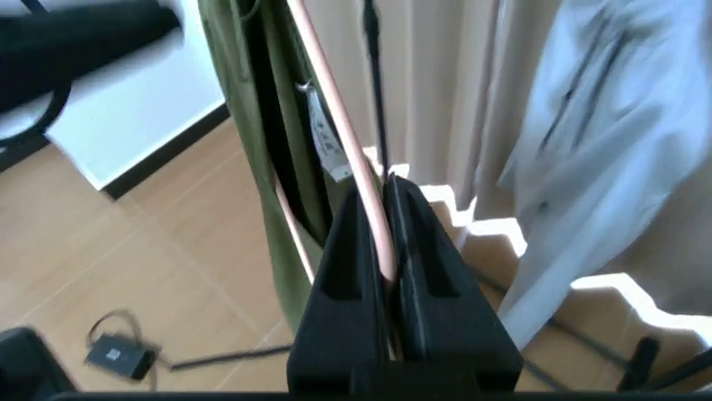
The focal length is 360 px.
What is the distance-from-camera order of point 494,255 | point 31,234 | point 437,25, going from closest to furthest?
point 437,25, point 494,255, point 31,234

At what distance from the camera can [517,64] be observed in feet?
2.606

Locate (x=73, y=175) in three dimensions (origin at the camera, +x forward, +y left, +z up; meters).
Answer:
(1.795, 1.407, 0.133)

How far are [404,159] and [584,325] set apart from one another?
0.747 metres

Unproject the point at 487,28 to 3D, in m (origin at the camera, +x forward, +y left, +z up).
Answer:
(0.776, -0.292, 0.376)

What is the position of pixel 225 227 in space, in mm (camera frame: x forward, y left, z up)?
(1422, 504, -103)

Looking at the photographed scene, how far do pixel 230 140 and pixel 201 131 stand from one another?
191 millimetres

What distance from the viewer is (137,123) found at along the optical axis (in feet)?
5.304

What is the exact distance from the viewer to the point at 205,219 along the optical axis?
1.465m

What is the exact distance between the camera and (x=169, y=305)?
49.93 inches

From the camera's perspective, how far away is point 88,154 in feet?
5.007

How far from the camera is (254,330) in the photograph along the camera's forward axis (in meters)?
1.160

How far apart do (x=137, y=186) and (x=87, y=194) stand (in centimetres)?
26.8

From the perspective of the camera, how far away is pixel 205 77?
5.750 ft

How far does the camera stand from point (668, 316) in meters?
0.965

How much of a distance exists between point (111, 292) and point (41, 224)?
64.1cm

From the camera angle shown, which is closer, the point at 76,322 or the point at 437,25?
the point at 437,25

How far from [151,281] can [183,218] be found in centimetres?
27.6

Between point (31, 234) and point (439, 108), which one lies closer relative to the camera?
point (439, 108)

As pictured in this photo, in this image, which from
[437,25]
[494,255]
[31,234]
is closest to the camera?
[437,25]

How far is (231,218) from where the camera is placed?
4.726 feet

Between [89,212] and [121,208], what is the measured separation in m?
0.166
